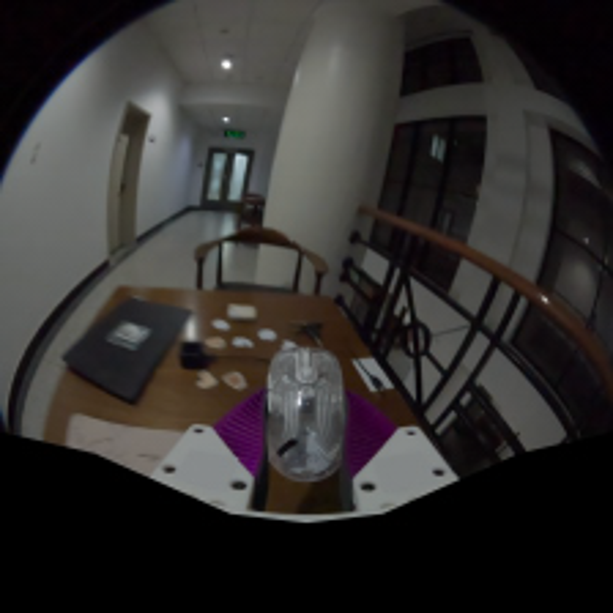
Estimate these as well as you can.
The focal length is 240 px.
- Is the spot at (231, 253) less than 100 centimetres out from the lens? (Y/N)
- N
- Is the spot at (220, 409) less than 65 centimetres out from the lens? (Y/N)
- Y
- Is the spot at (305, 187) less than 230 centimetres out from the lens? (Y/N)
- Y
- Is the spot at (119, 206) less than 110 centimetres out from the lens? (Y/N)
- N
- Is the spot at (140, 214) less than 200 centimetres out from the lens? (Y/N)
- N
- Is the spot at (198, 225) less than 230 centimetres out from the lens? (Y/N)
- N
